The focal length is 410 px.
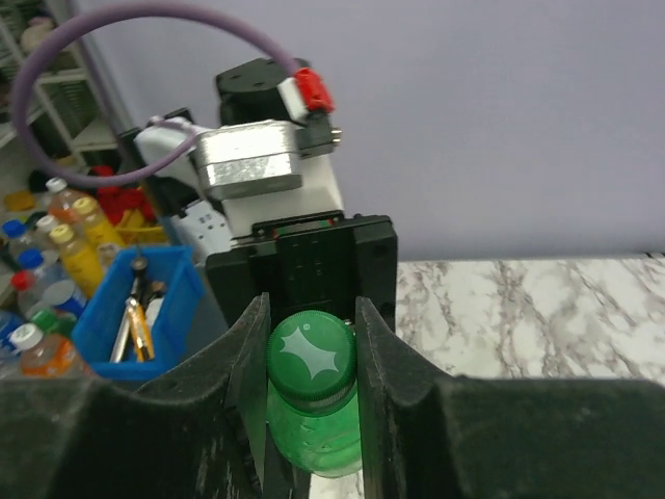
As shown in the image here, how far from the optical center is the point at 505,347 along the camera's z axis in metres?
0.698

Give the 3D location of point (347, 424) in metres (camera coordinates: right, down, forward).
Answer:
(0.004, 0.065, 0.153)

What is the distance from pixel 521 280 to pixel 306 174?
2.347 feet

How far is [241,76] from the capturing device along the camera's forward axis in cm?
24.8

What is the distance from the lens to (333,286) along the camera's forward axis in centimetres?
22.9

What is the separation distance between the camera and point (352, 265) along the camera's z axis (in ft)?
0.726

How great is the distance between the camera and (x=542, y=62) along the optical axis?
61.2 cm

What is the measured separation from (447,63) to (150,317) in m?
0.673

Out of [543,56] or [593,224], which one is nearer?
[543,56]

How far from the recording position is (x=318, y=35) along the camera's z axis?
0.605 meters

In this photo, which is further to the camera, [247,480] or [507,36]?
[507,36]

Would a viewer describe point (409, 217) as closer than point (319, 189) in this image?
No

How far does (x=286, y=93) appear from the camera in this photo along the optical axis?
18.0 cm

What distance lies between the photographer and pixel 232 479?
7.2 centimetres

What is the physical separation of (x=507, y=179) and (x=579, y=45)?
237 millimetres

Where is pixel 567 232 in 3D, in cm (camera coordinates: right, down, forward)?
(47.8, -4.2, 83.2)

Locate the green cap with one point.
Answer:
[312,357]

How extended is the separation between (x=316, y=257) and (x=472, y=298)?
63.3 centimetres
